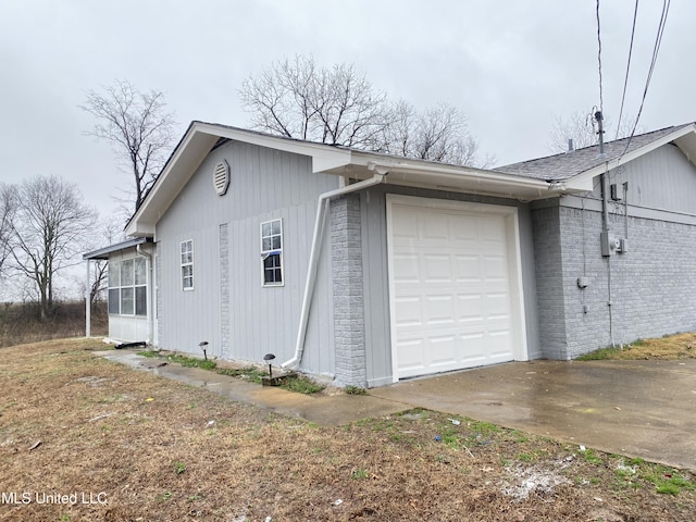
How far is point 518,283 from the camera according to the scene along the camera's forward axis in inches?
300

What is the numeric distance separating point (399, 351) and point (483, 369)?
5.10 ft

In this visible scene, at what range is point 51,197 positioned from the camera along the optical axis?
28734mm

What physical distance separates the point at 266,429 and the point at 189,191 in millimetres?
6868

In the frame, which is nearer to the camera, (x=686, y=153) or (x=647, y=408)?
(x=647, y=408)

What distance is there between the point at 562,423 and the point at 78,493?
3.76 metres

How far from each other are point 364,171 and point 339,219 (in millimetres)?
676

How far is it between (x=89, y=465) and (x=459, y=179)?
4971 millimetres

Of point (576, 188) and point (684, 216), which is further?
point (684, 216)

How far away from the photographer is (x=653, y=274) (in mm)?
9195

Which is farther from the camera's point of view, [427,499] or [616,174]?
[616,174]

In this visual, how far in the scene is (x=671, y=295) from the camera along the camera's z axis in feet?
31.5

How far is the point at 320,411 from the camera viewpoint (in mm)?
4930

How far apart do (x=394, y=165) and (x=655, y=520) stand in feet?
13.1

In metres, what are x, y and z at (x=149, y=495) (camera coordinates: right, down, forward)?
(-1.26, 1.49, 3.04)

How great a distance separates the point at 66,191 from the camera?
2931cm

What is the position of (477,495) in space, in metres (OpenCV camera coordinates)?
(0.77, 1.38, 2.83)

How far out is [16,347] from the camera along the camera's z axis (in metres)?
14.8

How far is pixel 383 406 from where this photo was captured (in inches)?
197

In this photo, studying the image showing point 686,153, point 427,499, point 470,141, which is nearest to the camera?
point 427,499

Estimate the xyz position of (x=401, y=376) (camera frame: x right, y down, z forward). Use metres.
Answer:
(0.70, 1.50, 6.24)

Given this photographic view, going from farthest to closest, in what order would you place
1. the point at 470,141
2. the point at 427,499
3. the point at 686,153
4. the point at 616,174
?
the point at 470,141, the point at 686,153, the point at 616,174, the point at 427,499

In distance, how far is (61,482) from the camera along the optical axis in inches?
129
